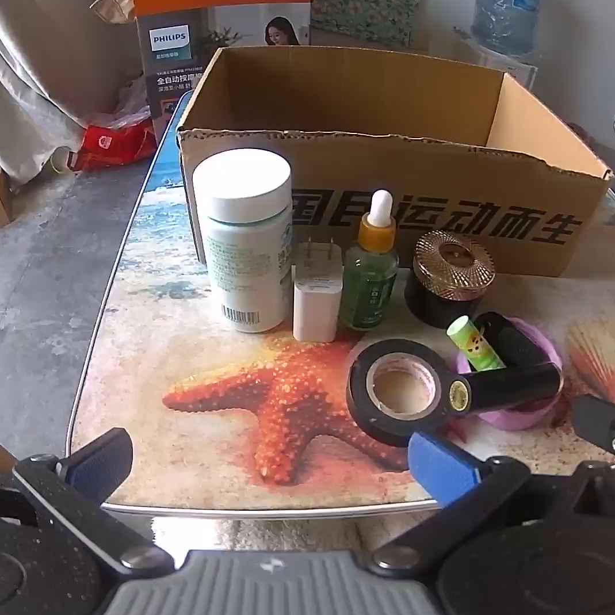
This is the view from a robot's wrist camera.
If you rotated the image a full 360 degrees, which side of the dropper bottle at (370,262) would the white bottle at (243,190) be on, right or left? Return JSON.

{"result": "left"}

Which arrow key, right or left, moves a cursor on this image from the white bottle at (243,190) toward the dropper bottle at (370,262)? Return JSON.

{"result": "right"}

